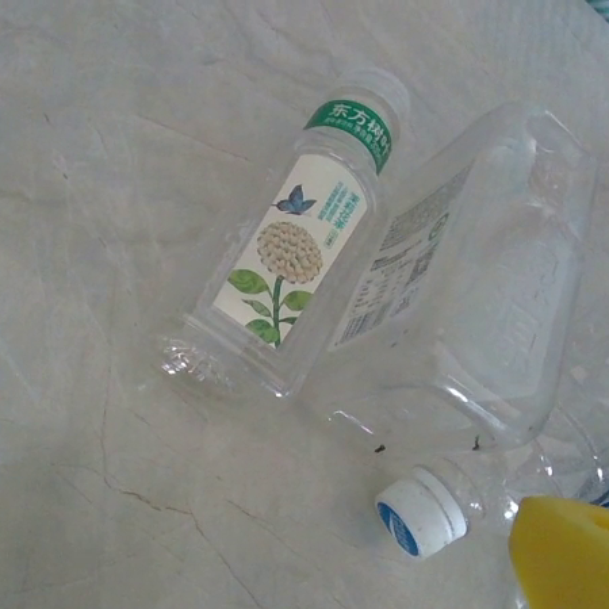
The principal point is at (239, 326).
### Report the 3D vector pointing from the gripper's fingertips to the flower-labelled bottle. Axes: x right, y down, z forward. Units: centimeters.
0.6, -3.6, 7.8

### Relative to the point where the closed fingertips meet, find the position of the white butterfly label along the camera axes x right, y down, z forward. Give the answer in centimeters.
2.5, -7.4, 9.4

